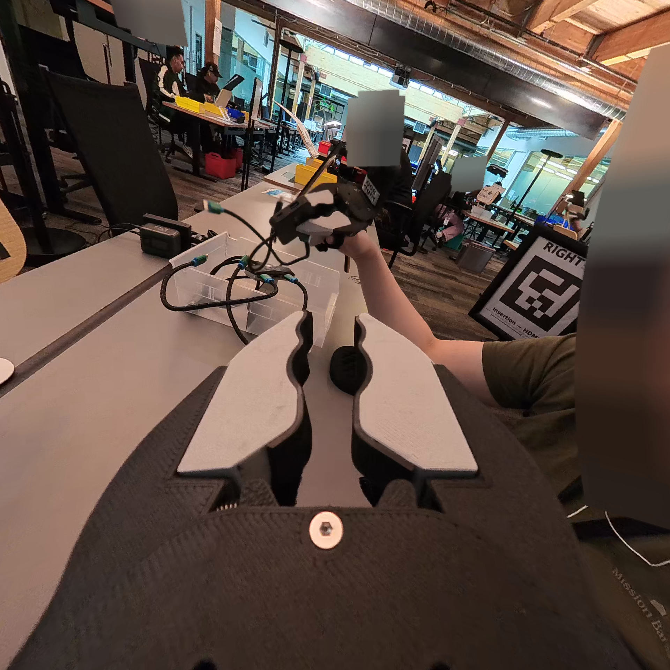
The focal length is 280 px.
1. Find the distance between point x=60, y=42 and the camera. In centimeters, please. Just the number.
199.5
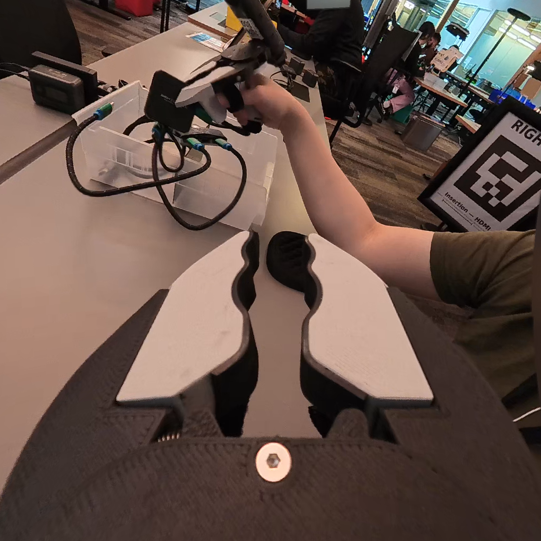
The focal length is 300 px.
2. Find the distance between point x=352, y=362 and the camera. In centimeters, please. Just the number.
7.1
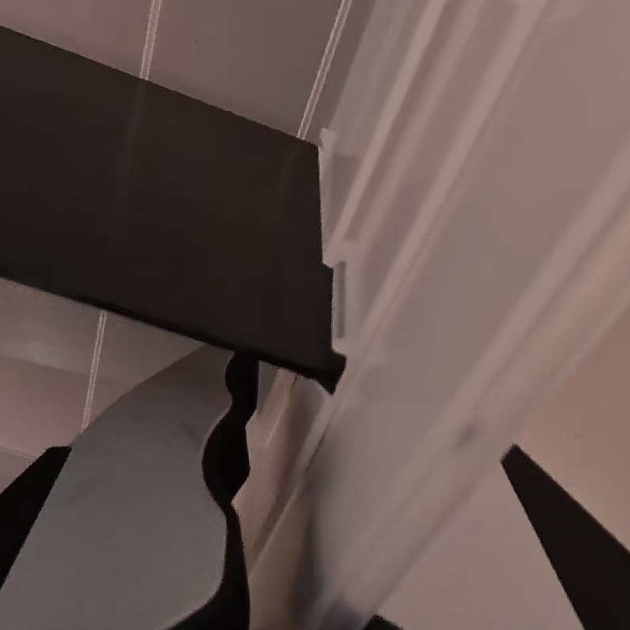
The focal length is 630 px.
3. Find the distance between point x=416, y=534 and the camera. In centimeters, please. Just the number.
6.2
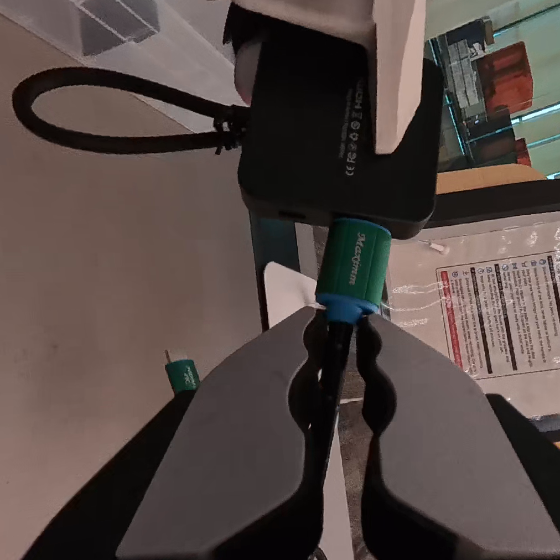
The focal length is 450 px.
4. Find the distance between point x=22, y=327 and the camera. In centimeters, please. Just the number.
30.0
